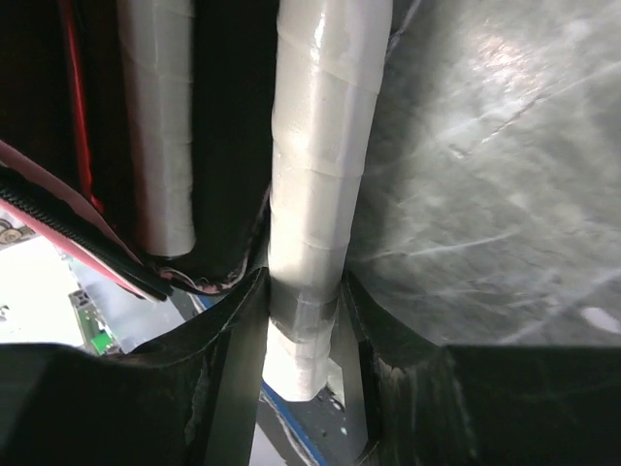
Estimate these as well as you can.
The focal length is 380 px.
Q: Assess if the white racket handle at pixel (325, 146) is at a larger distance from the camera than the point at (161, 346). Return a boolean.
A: True
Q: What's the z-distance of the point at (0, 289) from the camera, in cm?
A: 71.0 centimeters.
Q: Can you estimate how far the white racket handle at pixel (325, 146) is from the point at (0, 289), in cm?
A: 86.3 centimeters.
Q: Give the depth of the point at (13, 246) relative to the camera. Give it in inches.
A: 26.2 inches.
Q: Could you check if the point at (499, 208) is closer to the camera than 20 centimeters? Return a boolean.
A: True
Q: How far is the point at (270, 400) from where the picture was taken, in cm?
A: 24.6 centimeters.
